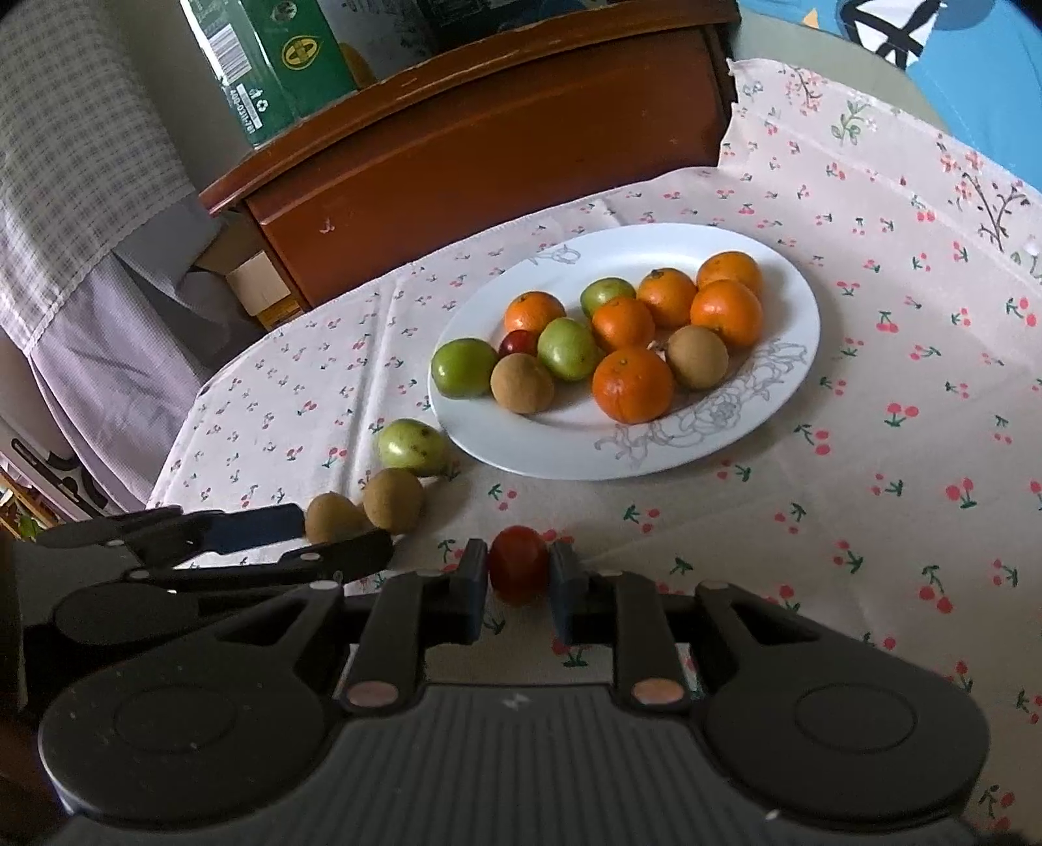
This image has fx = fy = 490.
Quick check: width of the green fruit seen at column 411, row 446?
about 0.023 m
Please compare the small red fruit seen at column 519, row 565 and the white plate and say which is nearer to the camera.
the small red fruit
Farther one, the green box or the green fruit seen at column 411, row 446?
the green box
